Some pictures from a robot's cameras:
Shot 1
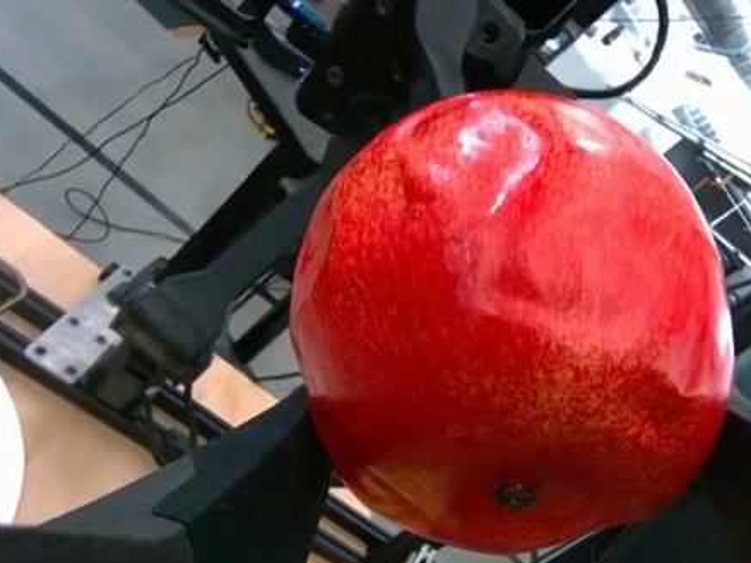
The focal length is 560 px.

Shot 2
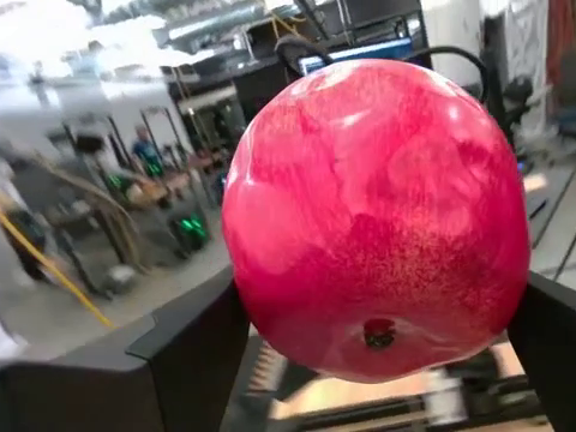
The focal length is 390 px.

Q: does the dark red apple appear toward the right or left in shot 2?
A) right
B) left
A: A) right
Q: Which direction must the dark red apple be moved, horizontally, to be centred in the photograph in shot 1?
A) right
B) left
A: B) left
